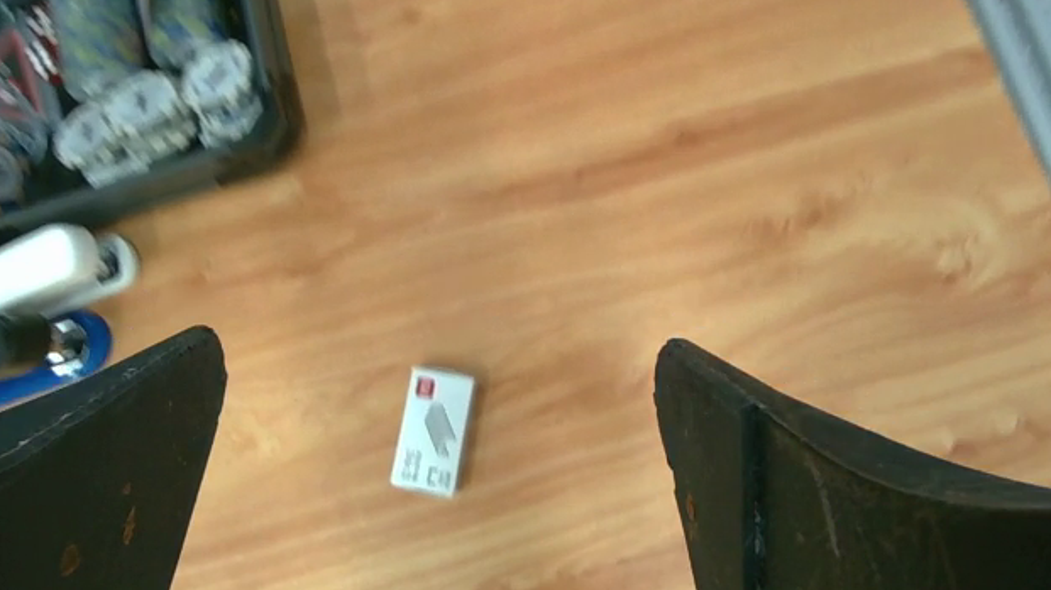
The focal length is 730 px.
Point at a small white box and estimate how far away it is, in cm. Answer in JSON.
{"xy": [439, 389], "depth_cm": 33.8}
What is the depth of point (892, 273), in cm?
33.2
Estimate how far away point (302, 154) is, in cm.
38.8
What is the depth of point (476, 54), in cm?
38.2
